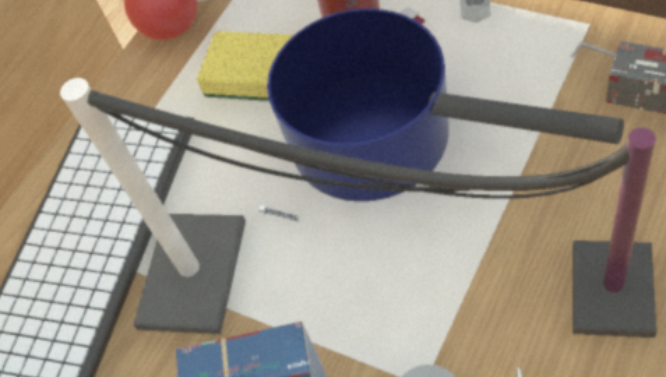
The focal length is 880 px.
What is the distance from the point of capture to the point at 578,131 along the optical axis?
0.73 metres

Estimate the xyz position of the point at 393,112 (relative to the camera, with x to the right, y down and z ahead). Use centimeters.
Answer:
(6.2, -7.9, 91.3)

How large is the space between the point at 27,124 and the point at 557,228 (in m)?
0.93

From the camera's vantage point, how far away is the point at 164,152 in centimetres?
92.0

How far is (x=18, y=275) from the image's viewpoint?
863mm

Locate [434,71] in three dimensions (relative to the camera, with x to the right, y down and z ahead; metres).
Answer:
(0.102, -0.116, 0.876)

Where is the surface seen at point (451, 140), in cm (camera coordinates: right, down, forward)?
(12.0, -4.8, 88.5)

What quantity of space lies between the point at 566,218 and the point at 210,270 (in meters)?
0.34

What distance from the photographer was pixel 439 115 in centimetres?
80.1

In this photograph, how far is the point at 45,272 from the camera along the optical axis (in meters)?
0.86

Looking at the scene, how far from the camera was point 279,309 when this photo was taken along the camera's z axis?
810 mm

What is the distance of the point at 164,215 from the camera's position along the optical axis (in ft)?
2.48

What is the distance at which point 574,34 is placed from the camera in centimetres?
93.5

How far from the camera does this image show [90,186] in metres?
0.92
